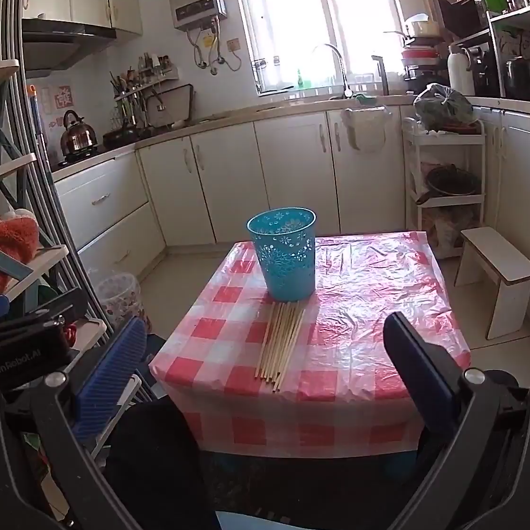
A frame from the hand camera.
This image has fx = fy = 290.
The blue basket at (292, 261) — how long is it (millimeters)? Roughly is fine. -> About 195 mm
What's the actual width across the blue basket at (292, 261) (millimeters)? Roughly is fine. -> About 109 mm
So which is further, the blue basket at (292, 261) or the small white stool at (487, 253)? -> The small white stool
